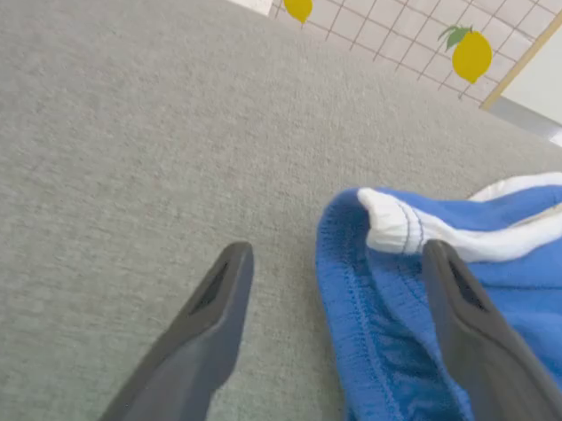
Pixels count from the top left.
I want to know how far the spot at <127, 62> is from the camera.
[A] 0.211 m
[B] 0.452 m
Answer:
A
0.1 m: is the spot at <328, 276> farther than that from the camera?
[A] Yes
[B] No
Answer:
A
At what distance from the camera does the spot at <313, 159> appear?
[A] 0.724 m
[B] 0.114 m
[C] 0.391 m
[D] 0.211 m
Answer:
D
